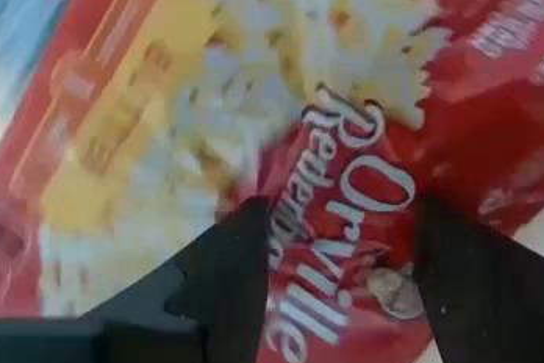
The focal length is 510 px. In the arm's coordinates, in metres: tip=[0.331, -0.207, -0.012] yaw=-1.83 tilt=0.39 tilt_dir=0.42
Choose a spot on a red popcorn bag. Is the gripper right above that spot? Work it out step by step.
Red popcorn bag: at (383, 146)
Going straight down, the gripper lands at: (340, 218)
Gap right in the picture ≈ 0.010 m
Gap up in the picture ≈ 0.017 m
Picture right, in the arm's axes = (cos(yaw), sin(yaw)) = (cos(-1.83), sin(-1.83)) = (-0.256, -0.967)
Picture up, in the arm's axes = (-sin(yaw), cos(yaw)) = (0.967, -0.256)
Move = gap right · picture right + gap up · picture up = 0.010 · (-0.256, -0.967) + 0.017 · (0.967, -0.256) = (0.014, -0.014) m
New position = tip + move = (0.331, -0.207) + (0.014, -0.014) = (0.345, -0.221) m
Distance to move = √(0.014² + (-0.014)²) = 0.01980 m
Lined up (within 0.02 m)? 0.01980 < 0.02, so yes
